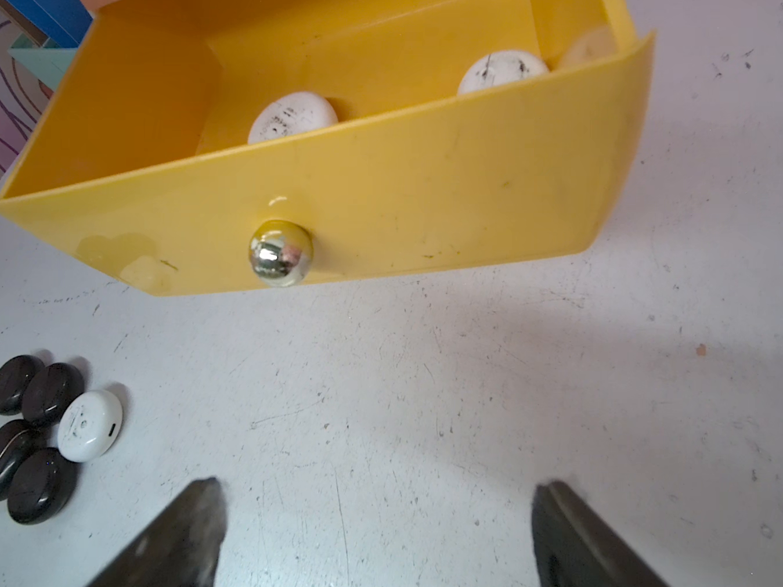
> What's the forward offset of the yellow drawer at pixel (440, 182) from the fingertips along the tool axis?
Around 53 mm
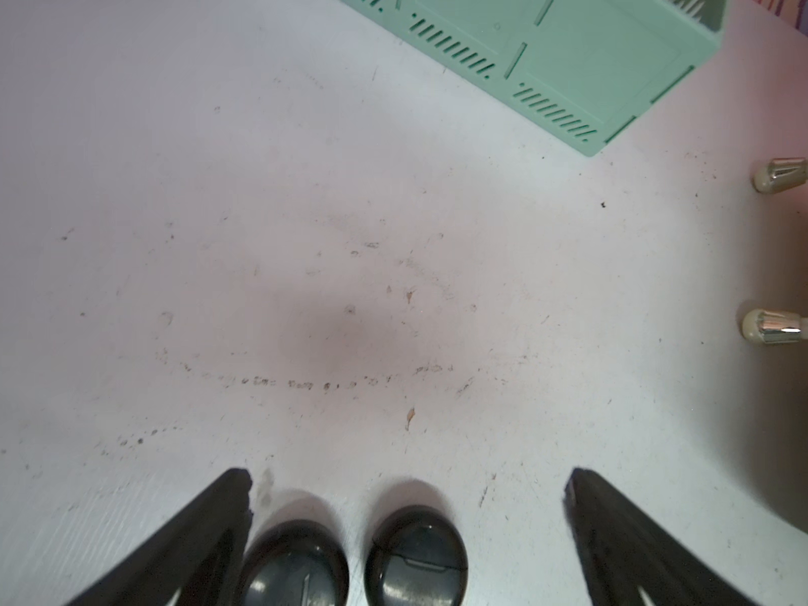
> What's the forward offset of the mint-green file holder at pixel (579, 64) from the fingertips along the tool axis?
Around 171 mm
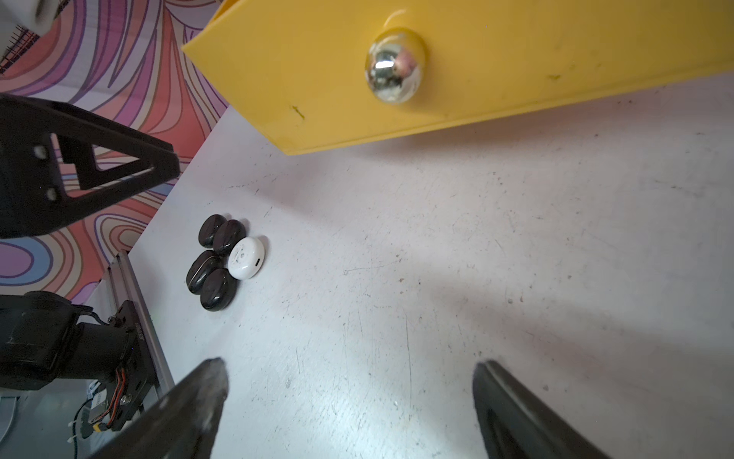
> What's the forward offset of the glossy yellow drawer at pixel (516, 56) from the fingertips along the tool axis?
Around 42 mm
